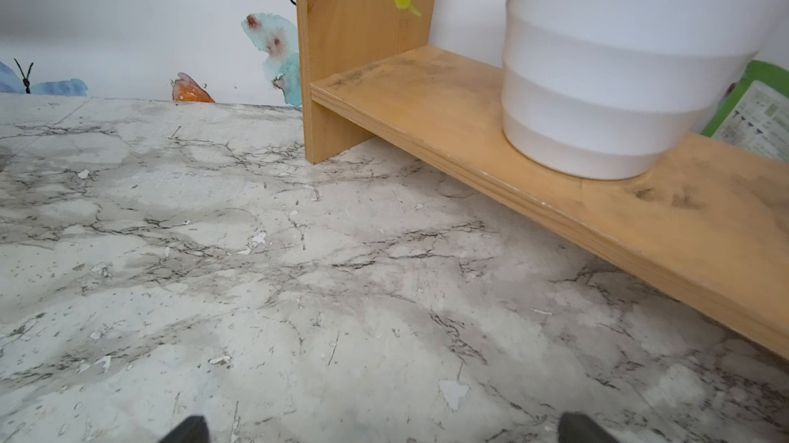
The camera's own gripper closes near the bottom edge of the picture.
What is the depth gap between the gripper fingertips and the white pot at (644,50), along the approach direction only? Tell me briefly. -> Around 0.113 m forward.
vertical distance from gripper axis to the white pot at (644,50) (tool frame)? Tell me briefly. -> Nudge it 0.083 m up.
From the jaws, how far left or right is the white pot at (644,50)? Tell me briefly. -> Should be 0.115 m right.
